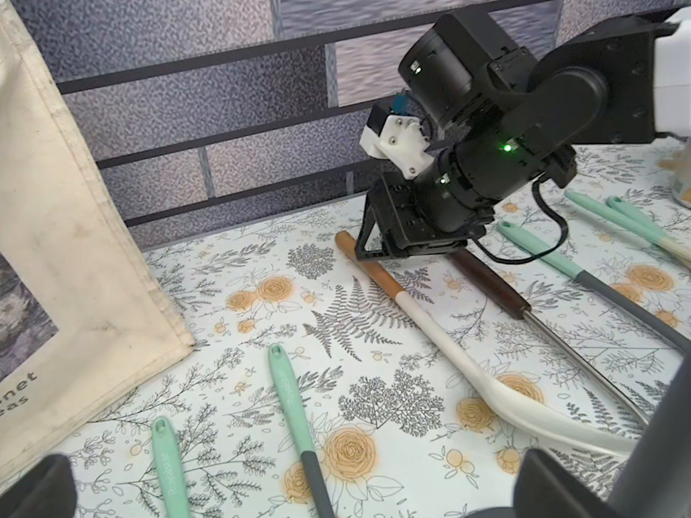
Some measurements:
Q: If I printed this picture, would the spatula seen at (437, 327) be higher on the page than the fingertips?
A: Yes.
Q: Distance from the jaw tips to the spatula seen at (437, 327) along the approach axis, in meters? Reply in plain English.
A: Along the gripper's pointing direction, the spatula seen at (437, 327) lies ahead of the fingertips by 0.273 meters.
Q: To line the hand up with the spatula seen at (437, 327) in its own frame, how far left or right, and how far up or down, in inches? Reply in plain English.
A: To center the spatula seen at (437, 327) on the tool axis, the gripper moves 5.5 inches to the right and 7.5 inches down.
